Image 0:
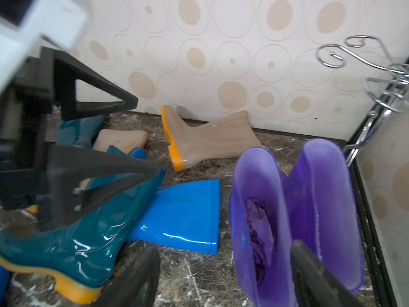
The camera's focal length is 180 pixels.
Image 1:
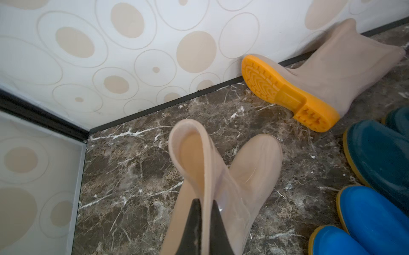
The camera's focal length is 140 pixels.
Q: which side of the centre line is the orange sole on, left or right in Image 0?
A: Left
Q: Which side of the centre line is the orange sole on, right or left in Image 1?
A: Right
